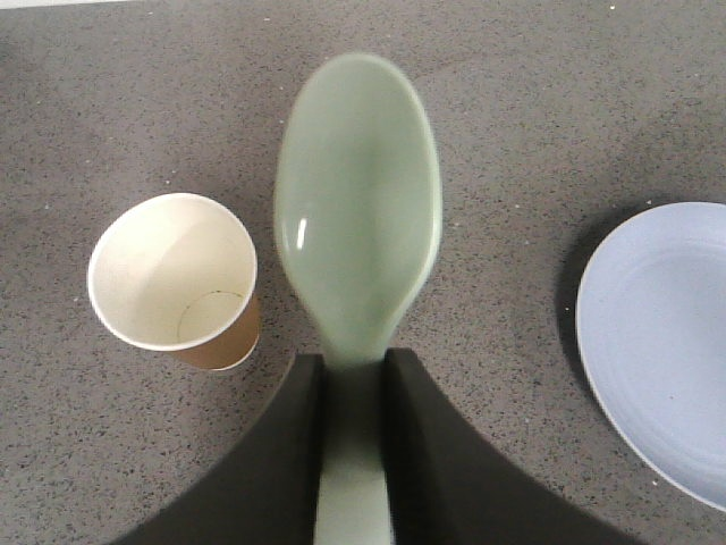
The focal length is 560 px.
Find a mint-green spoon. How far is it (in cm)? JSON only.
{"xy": [359, 182], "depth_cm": 12.2}
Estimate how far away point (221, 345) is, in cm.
31.1
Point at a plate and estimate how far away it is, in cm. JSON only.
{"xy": [651, 298], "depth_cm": 42.2}
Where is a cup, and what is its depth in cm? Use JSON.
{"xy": [172, 267], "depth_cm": 37.2}
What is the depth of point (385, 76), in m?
0.126
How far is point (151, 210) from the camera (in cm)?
31.7
